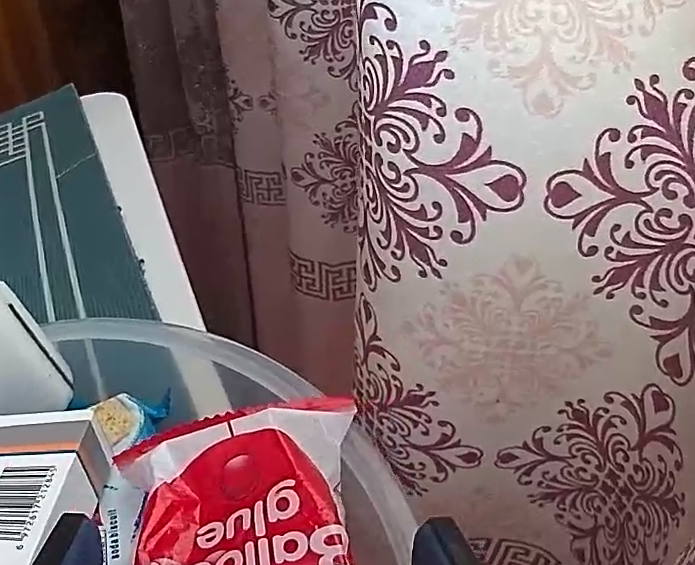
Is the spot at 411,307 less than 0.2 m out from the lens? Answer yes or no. no
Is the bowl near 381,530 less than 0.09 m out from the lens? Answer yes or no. no
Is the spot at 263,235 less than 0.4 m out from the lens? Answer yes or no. no
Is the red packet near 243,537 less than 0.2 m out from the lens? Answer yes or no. yes
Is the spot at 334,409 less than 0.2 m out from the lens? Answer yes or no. yes
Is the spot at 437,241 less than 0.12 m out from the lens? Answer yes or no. no
